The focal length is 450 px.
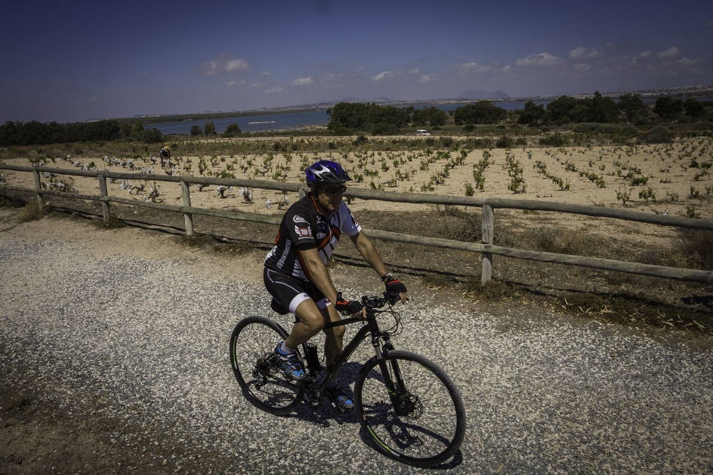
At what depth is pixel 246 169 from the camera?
78.6 feet

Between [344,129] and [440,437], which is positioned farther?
[344,129]

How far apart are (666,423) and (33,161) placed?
30.7 metres

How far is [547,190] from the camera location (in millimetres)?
16484

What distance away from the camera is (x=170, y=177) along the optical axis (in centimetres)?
921

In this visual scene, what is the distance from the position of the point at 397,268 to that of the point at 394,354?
4.24 m

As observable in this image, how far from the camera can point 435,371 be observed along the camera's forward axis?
285 cm

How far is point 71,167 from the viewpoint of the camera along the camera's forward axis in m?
25.0

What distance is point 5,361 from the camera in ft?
16.0

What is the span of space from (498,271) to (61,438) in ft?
18.8

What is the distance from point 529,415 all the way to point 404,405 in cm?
128

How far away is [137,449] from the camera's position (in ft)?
11.4

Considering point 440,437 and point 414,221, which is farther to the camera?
point 414,221

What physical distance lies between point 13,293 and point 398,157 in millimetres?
24507

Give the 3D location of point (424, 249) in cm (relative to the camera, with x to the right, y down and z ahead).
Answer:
(122, 22, 800)

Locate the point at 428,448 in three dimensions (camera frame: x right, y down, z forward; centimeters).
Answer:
(51, 152, 319)

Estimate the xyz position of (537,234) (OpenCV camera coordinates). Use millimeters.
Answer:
(3689, -59, 9055)

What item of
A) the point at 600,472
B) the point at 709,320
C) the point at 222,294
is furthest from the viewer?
the point at 222,294

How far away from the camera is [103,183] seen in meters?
10.5

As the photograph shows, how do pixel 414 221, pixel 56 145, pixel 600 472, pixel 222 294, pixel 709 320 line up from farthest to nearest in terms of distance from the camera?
1. pixel 56 145
2. pixel 414 221
3. pixel 222 294
4. pixel 709 320
5. pixel 600 472

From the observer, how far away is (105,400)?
4.12 meters

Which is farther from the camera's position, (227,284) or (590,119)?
(590,119)

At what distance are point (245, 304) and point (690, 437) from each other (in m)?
4.99
